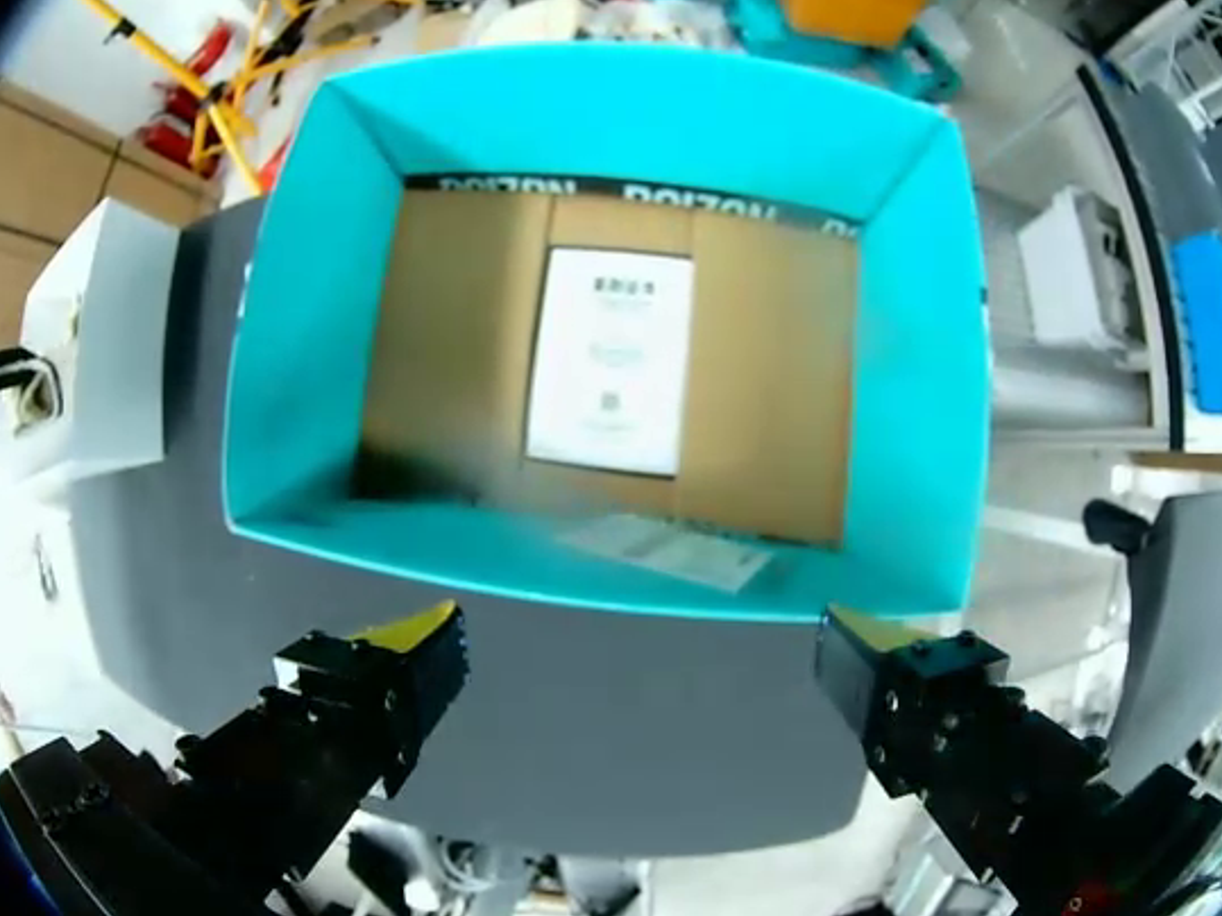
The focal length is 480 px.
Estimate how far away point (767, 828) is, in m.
0.354
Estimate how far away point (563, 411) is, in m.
0.342
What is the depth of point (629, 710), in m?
0.350
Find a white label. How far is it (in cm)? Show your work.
Position in the image: (611, 357)
Edges: (600, 467), (619, 251)
Span in pixels = √((619 - 600)² + (467 - 251)²) = 217 px
Actual span ≈ 16.3 cm
Distance from the camera = focal length · actual span / span in pixels = 480 · 16.3 / 217 = 36.1 cm
